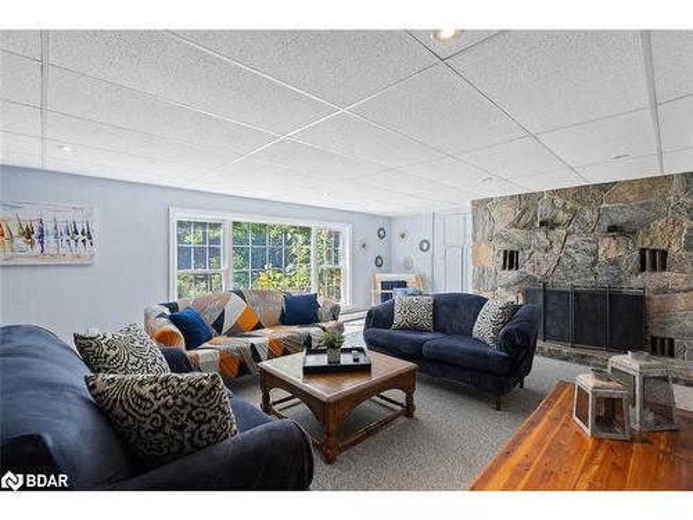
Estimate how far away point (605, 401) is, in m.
1.378
